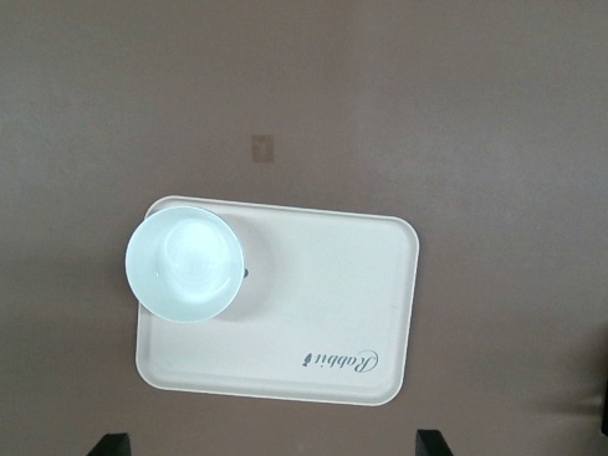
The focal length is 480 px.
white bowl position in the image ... (185, 265)
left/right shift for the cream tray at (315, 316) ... Right by 0.8 inches.
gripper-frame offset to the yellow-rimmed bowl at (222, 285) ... Not visible.
